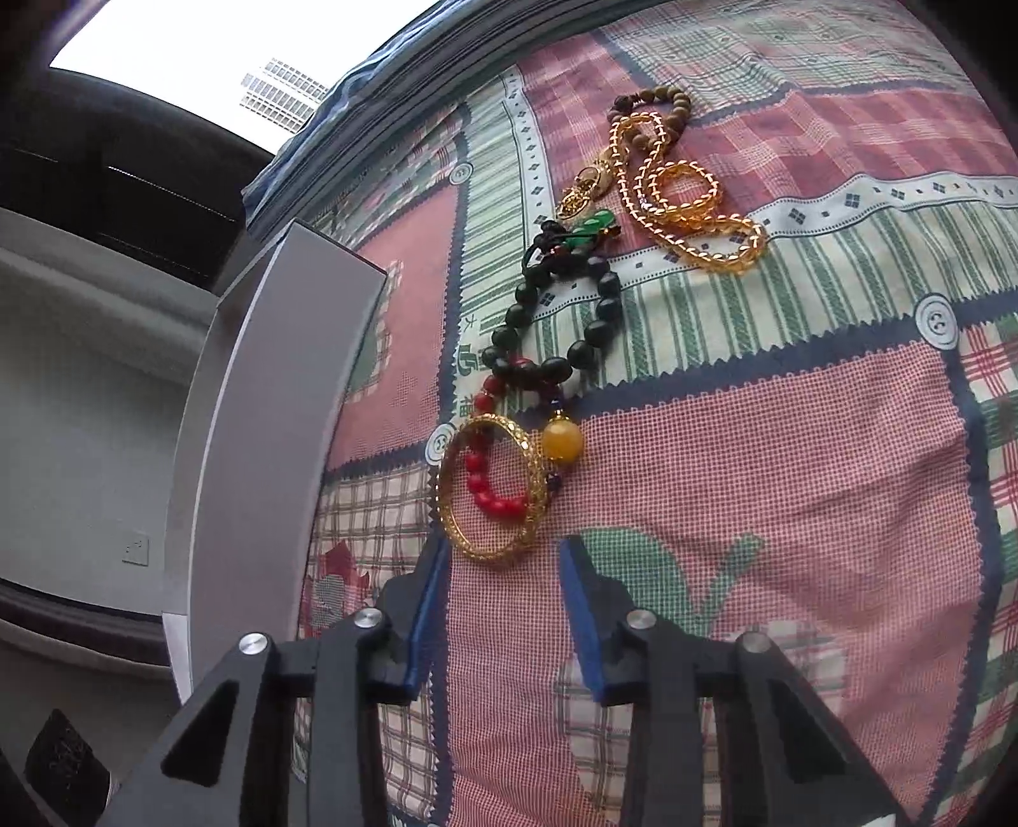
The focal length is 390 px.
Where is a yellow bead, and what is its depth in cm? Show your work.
Position in the image: (564, 439)
Endpoints: (543, 430), (583, 453)
Apparent size = √((583 - 543)² + (453 - 430)²) = 46 px
Actual size ≈ 1.8 cm
Depth = focal length × actual size / apparent size = 390 × 1.8 / 46 = 15.3 cm
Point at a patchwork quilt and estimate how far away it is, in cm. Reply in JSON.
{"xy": [764, 509], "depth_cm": 10.9}
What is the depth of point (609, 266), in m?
0.17
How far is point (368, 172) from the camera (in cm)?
42.5
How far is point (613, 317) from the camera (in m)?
0.16
